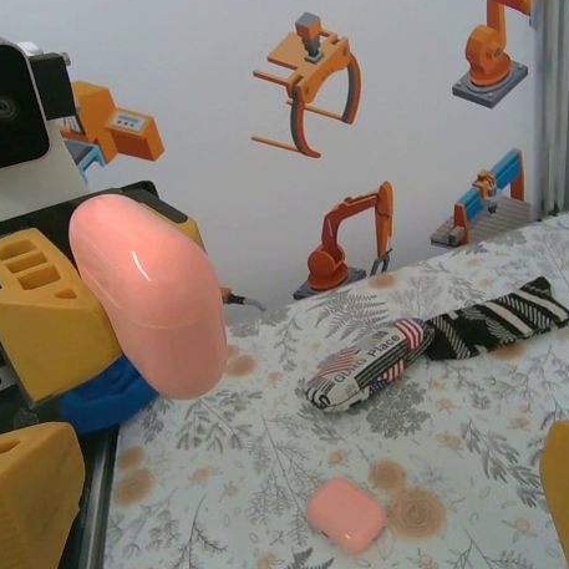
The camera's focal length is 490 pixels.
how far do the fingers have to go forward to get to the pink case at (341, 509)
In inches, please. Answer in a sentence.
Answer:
In the gripper's forward direction, the gap from the tips to the pink case at (341, 509) measures 7.5 inches.
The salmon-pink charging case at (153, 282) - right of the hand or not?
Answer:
no
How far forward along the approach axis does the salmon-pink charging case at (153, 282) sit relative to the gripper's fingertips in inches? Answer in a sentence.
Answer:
The forward distance from the fingertips along the approach axis to the salmon-pink charging case at (153, 282) is 0.9 inches.
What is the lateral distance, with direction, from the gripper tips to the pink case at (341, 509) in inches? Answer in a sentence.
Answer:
Laterally, the pink case at (341, 509) lies away from the gripper tips by 1.0 inches to the right.
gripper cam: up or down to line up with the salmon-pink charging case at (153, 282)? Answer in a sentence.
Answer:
To point right at the salmon-pink charging case at (153, 282), the image-frame shift for the gripper is up.
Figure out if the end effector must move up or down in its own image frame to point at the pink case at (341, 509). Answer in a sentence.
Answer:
To be aimed dead at the pink case at (341, 509), I should move in my camera view down.
